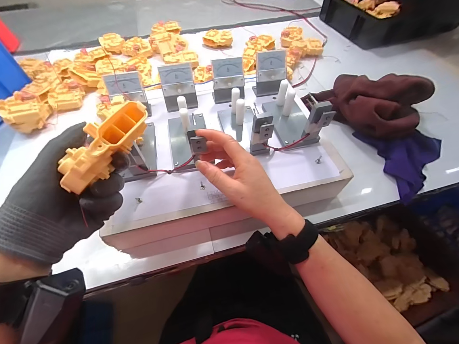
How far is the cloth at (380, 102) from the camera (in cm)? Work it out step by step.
Edge pixels: (311, 94), (433, 93)
Real span ~ 28.4 cm
Apparent span = sqrt((433 - 311)**2 + (94 - 93)**2) = 122 px
Focal length ~ 200 px
Distance from the camera = focal length * real span / apparent span = 200 * 28.4 / 122 = 46.6 cm
